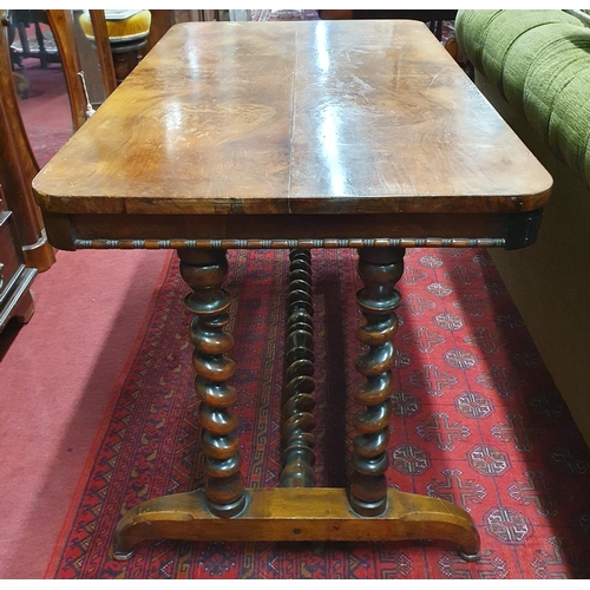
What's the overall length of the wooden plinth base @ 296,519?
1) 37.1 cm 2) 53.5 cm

2) 53.5 cm

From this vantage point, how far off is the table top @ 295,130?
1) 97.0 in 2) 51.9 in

2) 51.9 in

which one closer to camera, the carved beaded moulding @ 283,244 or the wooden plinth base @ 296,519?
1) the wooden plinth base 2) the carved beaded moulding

2) the carved beaded moulding

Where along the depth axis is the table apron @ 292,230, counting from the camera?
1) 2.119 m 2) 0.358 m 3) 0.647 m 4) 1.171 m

4) 1.171 m

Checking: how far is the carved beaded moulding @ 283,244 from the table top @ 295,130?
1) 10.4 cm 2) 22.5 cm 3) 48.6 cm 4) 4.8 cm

2) 22.5 cm

